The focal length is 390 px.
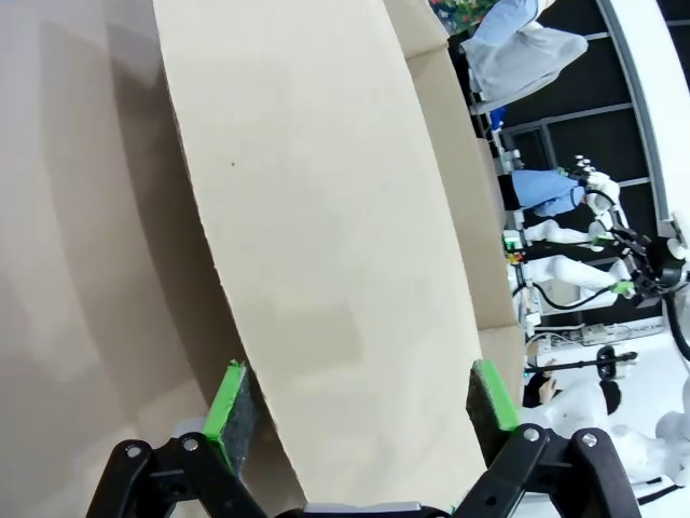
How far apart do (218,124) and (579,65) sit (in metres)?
4.618

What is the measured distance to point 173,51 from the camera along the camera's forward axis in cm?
12.7

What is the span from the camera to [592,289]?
1.674 metres

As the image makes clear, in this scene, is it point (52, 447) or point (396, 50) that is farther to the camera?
point (396, 50)

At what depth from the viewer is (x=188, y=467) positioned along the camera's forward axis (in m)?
0.084

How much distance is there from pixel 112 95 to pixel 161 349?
118 millimetres

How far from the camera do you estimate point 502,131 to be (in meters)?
3.963

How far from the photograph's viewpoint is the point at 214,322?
0.184 m

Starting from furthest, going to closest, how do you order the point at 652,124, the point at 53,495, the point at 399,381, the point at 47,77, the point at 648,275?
the point at 652,124 → the point at 648,275 → the point at 399,381 → the point at 47,77 → the point at 53,495

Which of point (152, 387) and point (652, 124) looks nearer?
point (152, 387)

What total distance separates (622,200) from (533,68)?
2333 mm

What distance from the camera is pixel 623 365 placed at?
5.013ft

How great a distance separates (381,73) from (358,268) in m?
0.101

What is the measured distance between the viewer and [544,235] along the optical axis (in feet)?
7.733

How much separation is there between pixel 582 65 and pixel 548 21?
0.631 meters

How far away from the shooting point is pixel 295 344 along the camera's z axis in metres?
0.153

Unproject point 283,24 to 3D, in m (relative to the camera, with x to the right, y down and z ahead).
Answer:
(-0.028, -0.111, 0.155)

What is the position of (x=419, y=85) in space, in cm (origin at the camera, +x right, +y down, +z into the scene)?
(8.8, -21.0, 42.2)

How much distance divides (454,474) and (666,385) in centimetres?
463.8

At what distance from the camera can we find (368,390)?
0.171 metres

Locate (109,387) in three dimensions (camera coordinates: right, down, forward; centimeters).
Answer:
(-9.2, 4.8, 12.8)

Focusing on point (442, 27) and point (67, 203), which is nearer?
point (67, 203)

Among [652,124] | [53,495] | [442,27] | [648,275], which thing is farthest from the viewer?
[652,124]
